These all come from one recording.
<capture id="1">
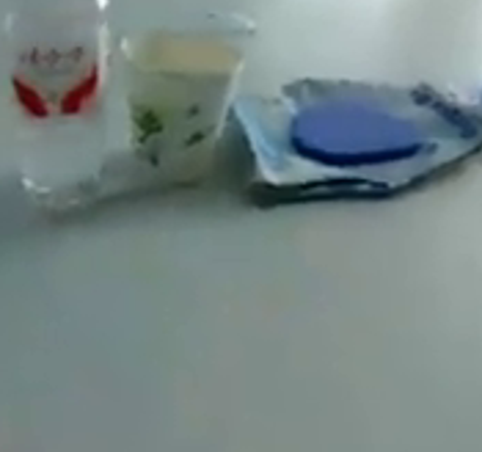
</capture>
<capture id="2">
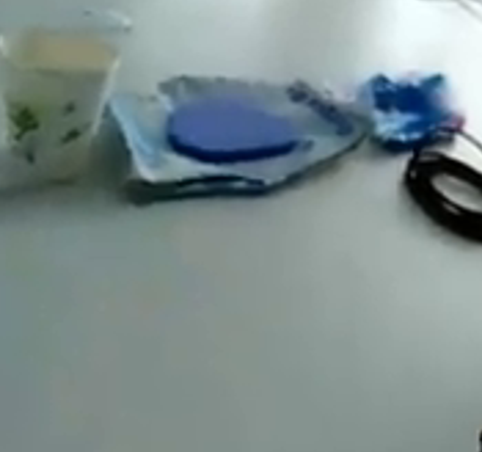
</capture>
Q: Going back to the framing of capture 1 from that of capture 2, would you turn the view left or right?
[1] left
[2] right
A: [1]
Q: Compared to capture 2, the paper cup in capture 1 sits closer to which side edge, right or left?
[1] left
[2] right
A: [2]
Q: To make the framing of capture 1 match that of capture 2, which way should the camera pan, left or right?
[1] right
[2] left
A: [1]
